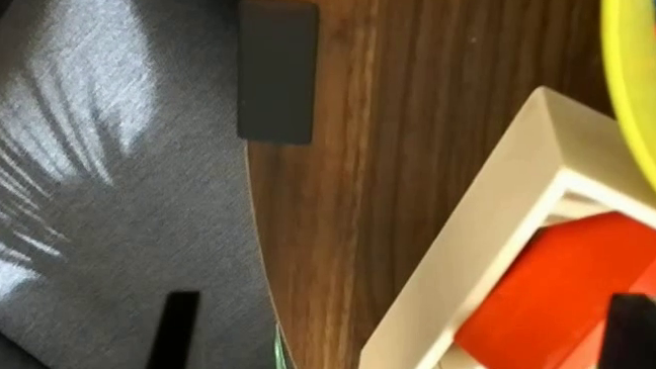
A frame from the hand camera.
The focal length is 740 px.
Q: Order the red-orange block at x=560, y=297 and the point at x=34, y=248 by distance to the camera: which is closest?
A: The red-orange block at x=560, y=297, by the look of it.
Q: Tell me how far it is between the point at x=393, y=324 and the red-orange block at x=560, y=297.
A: Best guess: 86 mm.
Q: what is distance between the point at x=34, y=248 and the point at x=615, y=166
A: They're about 1061 mm apart.
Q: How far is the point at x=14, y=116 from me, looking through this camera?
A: The point at x=14, y=116 sits about 1025 mm away.
